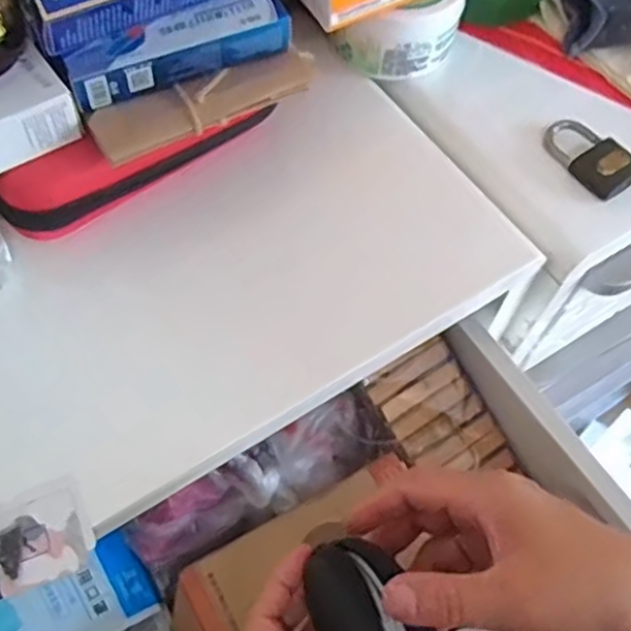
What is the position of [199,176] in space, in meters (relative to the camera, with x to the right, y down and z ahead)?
(-0.084, -0.101, 0.518)

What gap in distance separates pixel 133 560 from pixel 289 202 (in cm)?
27.4

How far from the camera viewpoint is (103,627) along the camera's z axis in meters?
0.461

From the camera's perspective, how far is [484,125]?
53.2 cm

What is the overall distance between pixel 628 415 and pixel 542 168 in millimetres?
751

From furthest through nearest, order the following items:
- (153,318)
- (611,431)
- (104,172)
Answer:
(611,431), (153,318), (104,172)

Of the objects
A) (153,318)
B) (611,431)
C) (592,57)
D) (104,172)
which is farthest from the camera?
(611,431)

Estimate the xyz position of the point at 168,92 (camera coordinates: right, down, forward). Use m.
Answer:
(-0.090, -0.137, 0.438)

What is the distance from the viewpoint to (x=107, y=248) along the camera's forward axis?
1.577 ft

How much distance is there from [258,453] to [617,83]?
37.6cm

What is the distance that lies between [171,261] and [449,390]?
219mm

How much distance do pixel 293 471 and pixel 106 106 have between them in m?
0.265

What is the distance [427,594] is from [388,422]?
216mm

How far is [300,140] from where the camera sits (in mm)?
536

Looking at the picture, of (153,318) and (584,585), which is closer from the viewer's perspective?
(584,585)

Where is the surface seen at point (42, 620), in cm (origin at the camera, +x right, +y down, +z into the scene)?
(-17.4, 19.4, 44.2)

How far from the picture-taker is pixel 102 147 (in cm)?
41.9

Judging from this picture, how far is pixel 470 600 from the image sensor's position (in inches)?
11.46

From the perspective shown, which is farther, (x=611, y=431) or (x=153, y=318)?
(x=611, y=431)

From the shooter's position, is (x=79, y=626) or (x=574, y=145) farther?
(x=574, y=145)

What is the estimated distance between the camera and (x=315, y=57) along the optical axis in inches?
20.82

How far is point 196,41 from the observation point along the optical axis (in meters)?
0.430

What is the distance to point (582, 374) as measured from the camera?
115.6 cm
